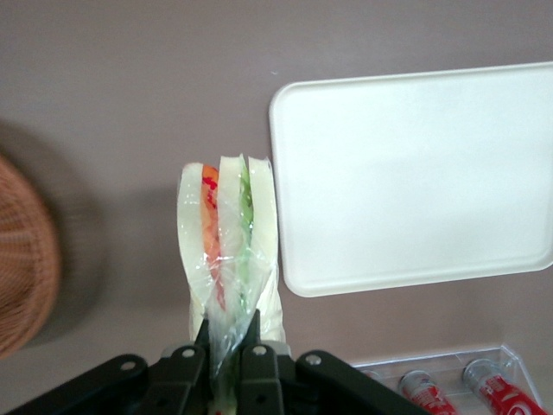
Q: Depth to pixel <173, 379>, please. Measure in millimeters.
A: Its depth is about 97 mm.
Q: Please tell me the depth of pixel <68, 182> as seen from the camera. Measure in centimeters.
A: Maybe 39.8 cm.
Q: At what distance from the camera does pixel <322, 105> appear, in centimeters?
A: Roughly 39.7 cm.
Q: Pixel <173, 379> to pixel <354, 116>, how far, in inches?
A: The distance is about 14.4 in.
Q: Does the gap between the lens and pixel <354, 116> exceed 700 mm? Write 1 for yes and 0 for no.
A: 0
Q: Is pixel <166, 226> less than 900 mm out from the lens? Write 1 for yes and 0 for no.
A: 1
